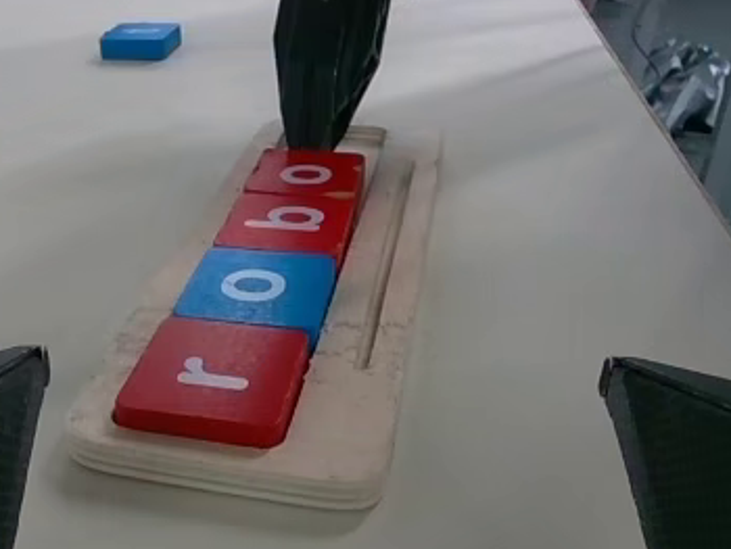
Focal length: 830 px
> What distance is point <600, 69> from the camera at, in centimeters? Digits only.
37.4
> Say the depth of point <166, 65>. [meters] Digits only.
0.371
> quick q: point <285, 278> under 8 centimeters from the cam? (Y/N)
N
